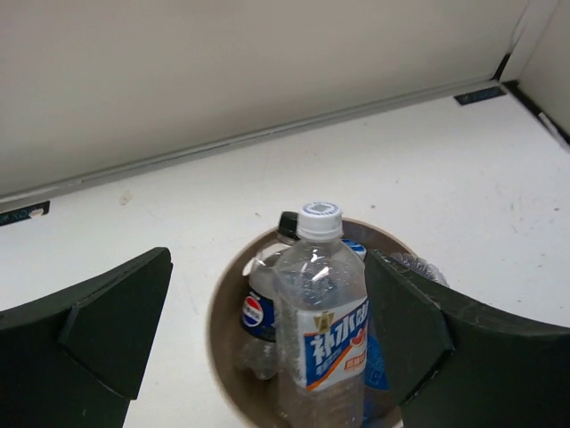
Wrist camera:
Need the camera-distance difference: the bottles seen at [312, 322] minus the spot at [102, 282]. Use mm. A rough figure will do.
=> about 129 mm
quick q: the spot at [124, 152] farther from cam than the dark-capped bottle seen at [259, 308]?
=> yes
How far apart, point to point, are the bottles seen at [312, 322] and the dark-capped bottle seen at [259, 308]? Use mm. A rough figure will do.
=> about 85 mm
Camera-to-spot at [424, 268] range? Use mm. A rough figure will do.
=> about 268 mm
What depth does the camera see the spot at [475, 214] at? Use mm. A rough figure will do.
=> about 592 mm
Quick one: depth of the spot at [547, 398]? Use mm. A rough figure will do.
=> about 52 mm
